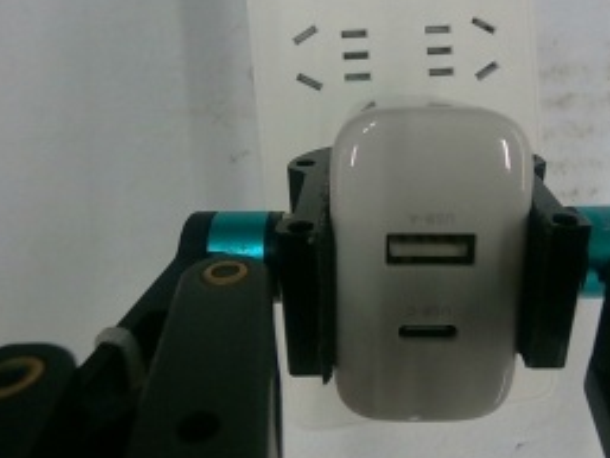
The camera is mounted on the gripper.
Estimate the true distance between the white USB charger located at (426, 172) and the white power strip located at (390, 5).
Best guess: 3 inches.
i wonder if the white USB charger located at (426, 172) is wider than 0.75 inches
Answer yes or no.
Yes.
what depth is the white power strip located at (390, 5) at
Roughly 6 inches from the viewpoint.
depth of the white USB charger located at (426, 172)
About 3 inches from the camera.
